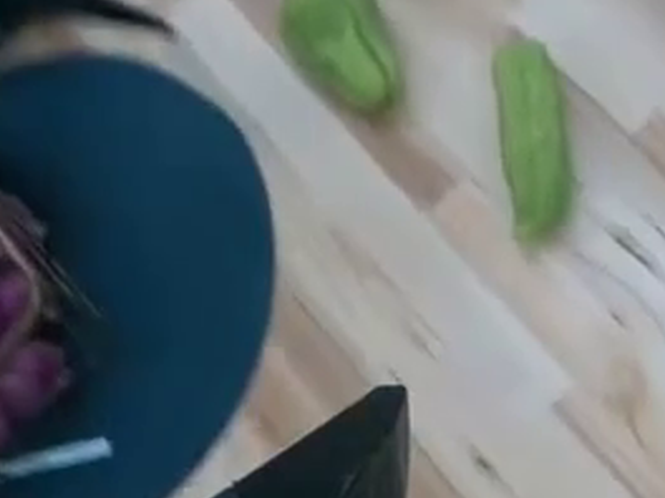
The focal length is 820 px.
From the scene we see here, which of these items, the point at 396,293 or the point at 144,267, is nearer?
the point at 396,293

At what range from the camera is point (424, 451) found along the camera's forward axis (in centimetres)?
49.4

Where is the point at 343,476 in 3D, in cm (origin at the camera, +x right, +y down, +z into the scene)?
(0.1, 2.1, 7.7)

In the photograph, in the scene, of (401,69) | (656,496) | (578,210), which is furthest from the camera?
(401,69)

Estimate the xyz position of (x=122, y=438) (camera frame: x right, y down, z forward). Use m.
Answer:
(-0.136, 0.128, 0.576)

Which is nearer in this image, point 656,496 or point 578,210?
point 656,496

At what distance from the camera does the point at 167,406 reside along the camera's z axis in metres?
0.569

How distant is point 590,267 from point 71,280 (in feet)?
1.207

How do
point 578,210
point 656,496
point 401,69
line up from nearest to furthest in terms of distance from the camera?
point 656,496 < point 578,210 < point 401,69

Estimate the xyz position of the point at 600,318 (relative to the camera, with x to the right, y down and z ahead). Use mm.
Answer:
(162, 42, 471)

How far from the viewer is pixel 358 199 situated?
556 millimetres

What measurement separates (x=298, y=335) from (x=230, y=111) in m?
0.176

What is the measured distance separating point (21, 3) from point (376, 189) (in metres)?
0.240

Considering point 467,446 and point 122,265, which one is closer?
point 467,446

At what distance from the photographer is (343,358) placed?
0.531 metres

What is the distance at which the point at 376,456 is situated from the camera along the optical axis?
0.084m

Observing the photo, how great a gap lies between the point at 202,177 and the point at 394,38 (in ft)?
0.547

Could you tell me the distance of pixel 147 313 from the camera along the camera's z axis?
23.41 inches

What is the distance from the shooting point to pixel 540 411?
47.2cm

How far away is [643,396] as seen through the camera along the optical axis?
45.0cm

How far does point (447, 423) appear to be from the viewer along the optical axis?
1.617ft

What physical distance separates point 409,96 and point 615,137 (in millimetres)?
145

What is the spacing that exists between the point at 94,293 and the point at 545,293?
0.321 metres
